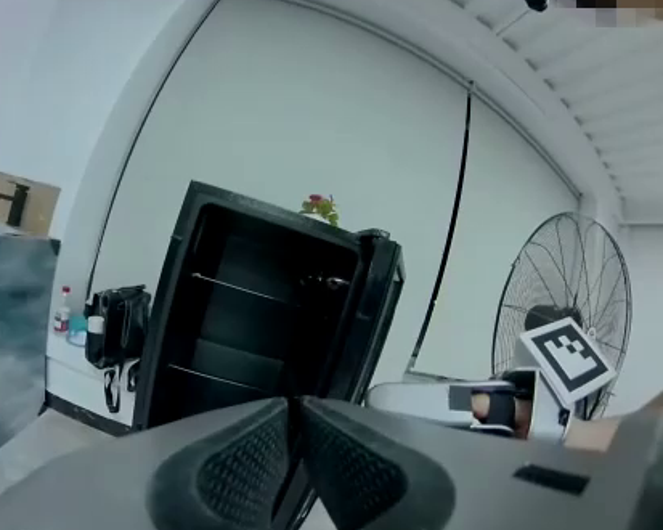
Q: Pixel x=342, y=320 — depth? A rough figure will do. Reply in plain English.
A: The camera is 47 centimeters from pixel x=342, y=320.
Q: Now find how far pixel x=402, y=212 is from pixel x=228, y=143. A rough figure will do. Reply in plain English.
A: 94 centimeters or so.
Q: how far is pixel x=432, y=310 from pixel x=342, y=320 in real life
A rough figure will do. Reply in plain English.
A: It's about 106 centimeters.
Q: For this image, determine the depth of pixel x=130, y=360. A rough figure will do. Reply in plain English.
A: Looks like 74 centimeters.
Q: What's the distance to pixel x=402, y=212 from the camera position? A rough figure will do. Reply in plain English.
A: It's roughly 129 centimeters from the lens.
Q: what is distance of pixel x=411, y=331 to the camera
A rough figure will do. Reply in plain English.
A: About 132 centimeters.
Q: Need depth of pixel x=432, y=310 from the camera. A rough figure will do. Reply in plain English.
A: It's roughly 136 centimeters from the lens.
